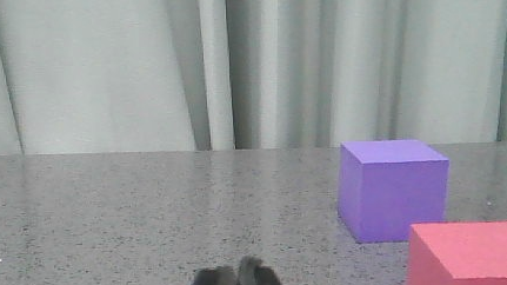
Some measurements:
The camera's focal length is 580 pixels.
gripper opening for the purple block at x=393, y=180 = 7.9 centimeters
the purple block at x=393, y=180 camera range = 39.7 centimeters
